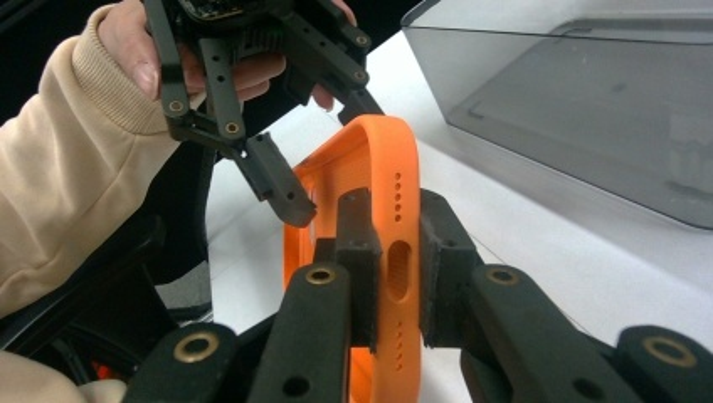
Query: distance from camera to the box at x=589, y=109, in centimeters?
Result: Around 17.7 cm.
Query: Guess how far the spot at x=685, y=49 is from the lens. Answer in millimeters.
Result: I'd estimate 122 mm.
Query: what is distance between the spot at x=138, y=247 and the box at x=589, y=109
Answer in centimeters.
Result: Just about 47.1 cm.
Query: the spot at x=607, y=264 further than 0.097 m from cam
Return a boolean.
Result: true
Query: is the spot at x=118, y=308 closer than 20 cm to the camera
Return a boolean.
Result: false
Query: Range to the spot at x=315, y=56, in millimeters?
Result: 186 mm.
